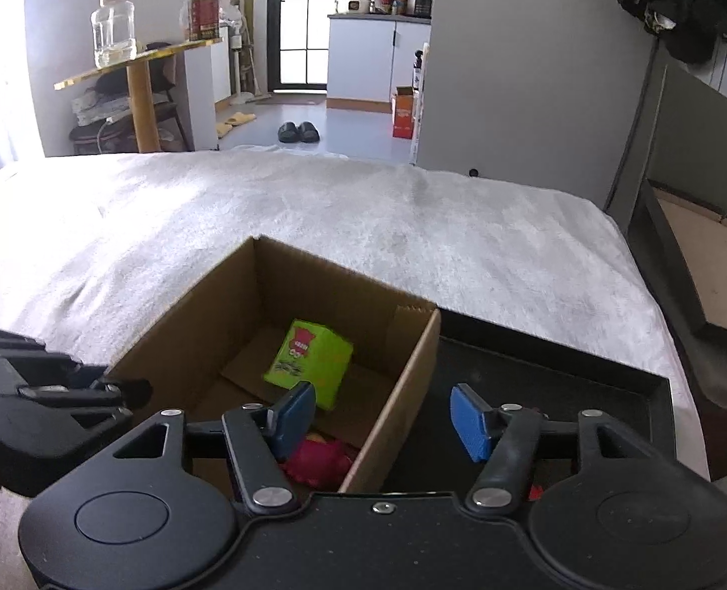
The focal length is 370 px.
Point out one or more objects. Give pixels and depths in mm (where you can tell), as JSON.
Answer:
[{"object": "lime-green block", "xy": [308, 361], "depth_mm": 248}, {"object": "magenta toy", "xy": [318, 463], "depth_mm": 216}, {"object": "brown cardboard box", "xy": [399, 371]}]

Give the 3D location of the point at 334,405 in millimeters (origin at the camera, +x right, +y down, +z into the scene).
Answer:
(-22, 83, 272)

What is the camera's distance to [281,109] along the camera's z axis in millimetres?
2573

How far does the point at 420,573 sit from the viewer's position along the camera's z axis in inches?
1.58

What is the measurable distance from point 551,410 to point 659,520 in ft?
0.896

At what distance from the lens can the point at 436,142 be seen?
1.486 metres

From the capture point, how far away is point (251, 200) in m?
0.554

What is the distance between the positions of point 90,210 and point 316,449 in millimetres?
624

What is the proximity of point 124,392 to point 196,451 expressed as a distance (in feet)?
0.469

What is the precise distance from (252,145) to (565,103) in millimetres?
1641

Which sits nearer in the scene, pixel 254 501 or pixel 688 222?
pixel 254 501

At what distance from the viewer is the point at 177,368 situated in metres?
0.236

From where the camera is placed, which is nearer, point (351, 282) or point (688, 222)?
point (351, 282)

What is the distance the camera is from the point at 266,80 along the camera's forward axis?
2.888m

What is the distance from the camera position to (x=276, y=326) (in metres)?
0.325

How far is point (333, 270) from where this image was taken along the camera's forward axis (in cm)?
25.7

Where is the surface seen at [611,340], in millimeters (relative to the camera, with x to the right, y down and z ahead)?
(278, 50, 350)

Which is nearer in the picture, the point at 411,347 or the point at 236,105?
the point at 411,347
